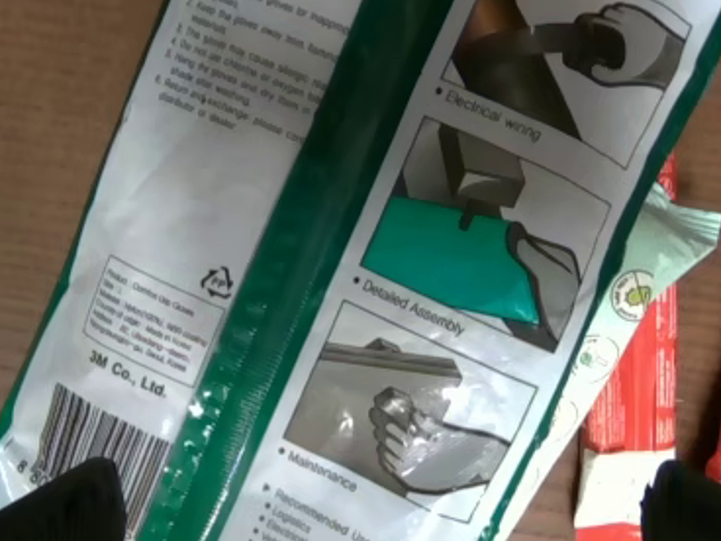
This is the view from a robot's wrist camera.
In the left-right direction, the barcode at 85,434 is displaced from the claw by 7 centimetres to the left.
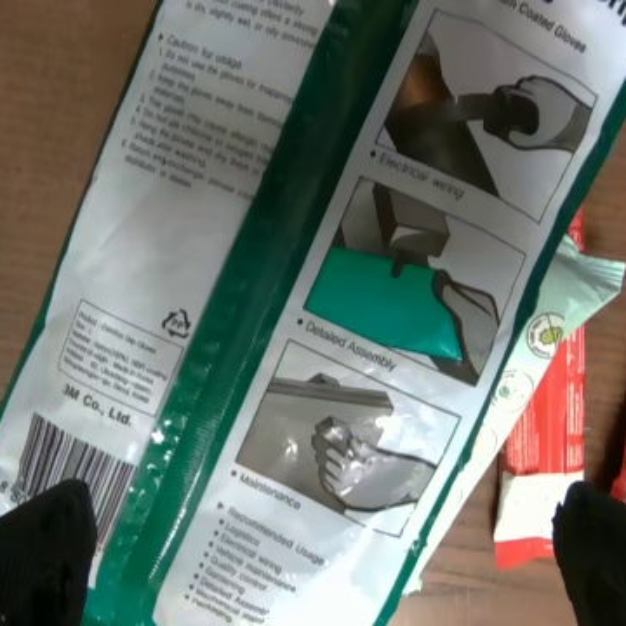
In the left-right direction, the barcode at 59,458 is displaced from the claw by 7 centimetres to the left.
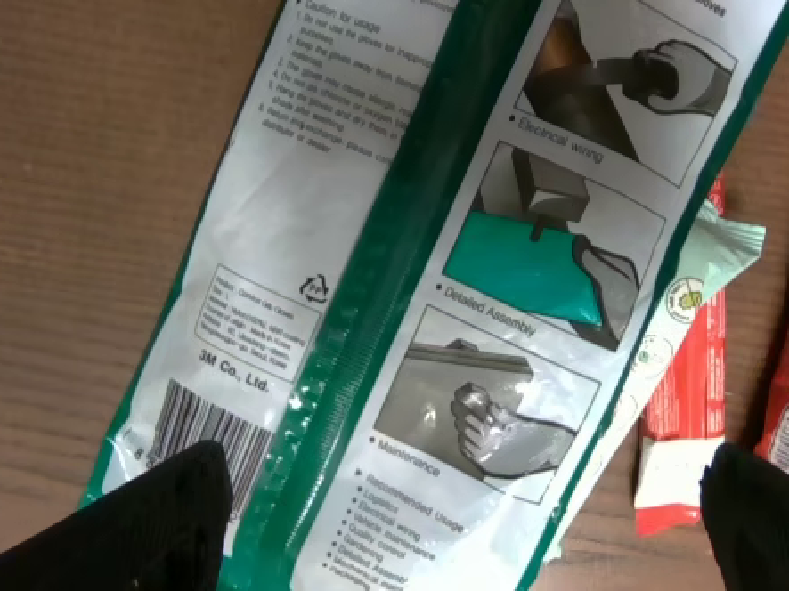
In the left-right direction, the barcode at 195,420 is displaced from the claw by 7 centimetres to the left.
